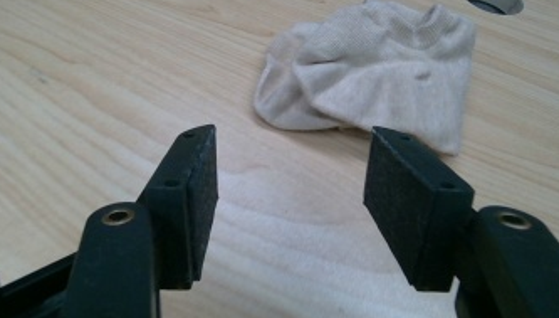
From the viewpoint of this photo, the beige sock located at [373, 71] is 7.5 inches away.
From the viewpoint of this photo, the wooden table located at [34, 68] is 8.2 inches away.
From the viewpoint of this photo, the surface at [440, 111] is 7.4 inches away.
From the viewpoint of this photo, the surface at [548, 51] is 10.5 inches away.
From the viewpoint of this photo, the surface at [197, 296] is 5.8 inches away.
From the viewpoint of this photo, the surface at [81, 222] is 6.2 inches away.
